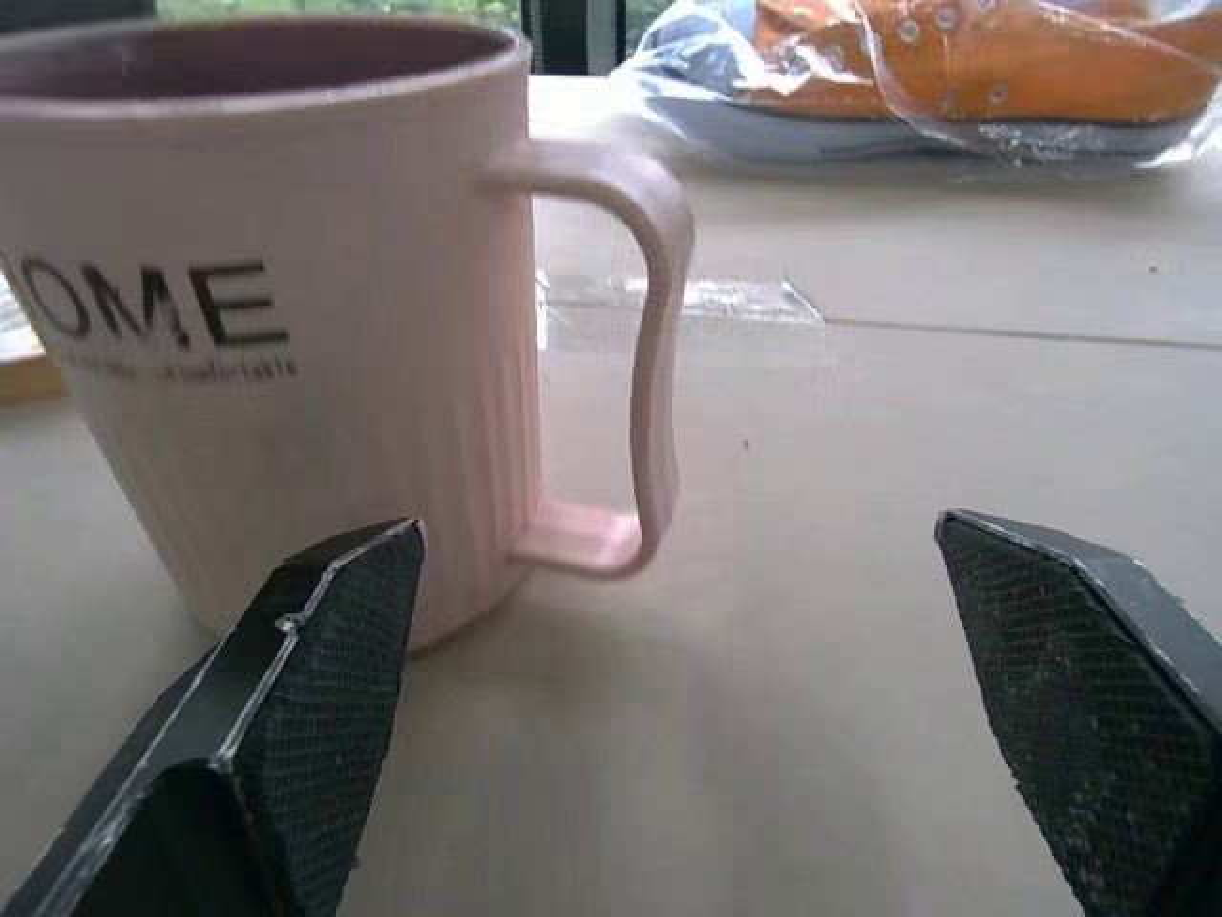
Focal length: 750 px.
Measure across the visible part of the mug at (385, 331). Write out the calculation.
Real size ~ 8.9 cm
Edges: (39, 331), (674, 331)
Apparent size = 674 - 39 = 635 px
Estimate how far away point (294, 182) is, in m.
0.09
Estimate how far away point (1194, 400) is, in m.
0.20
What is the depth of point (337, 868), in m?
0.07
